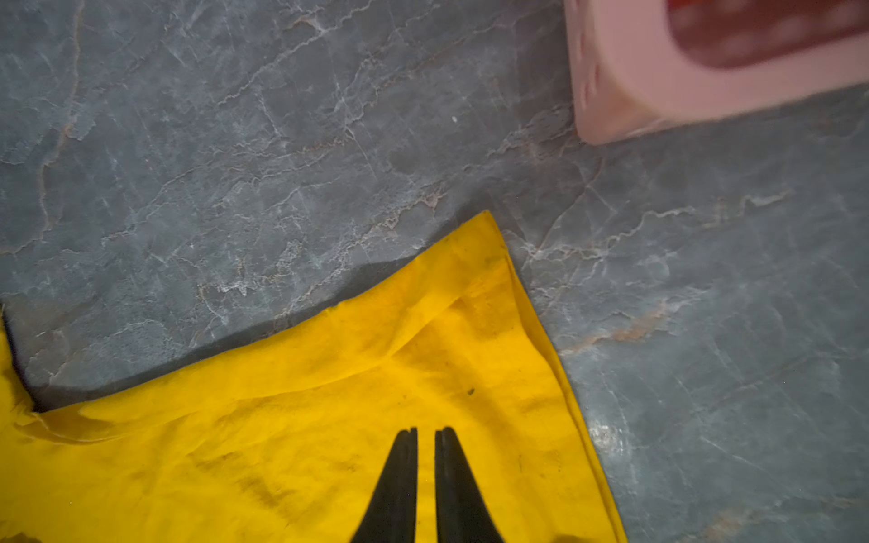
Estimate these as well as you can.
1. What lateral correction lines the TCP up with the yellow t-shirt at column 242, row 449 in centimeters? Digits only. Count left as positive.
+12.3
2. What lateral correction lines the TCP up with the pink basket at column 674, row 63 in centimeters? Digits only. Use signs: + is left.
-4.2
3. Quick one: depth of the yellow t-shirt at column 242, row 449 in centimeters? Digits only.
20.2
4. What is the distance between the camera and the pink basket at column 674, row 63 in centimeters? Digits only.
5.2
